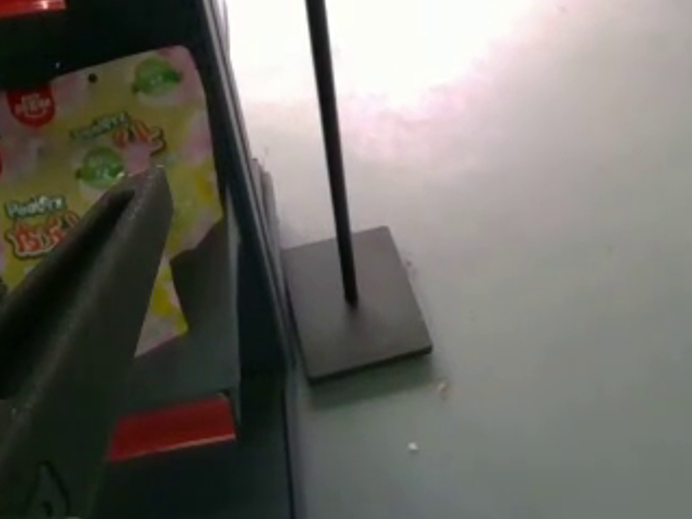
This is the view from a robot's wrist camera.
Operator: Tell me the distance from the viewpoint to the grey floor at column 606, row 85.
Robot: approx. 169.7 centimeters
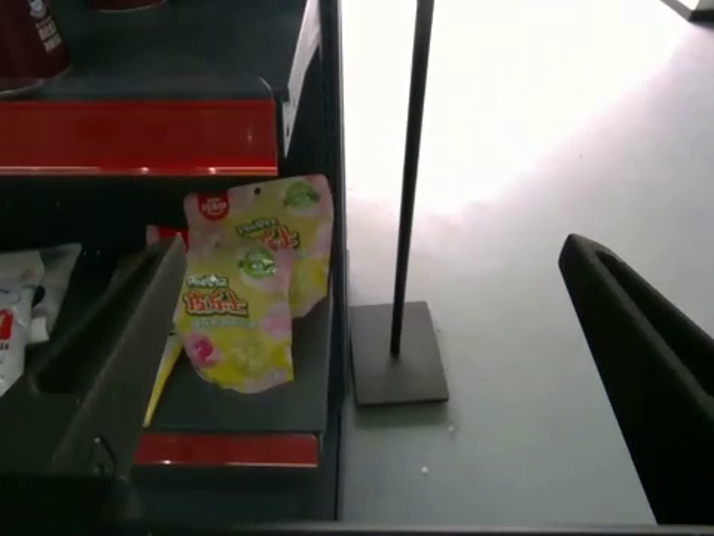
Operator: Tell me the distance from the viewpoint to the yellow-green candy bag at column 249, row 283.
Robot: approx. 50.6 centimeters
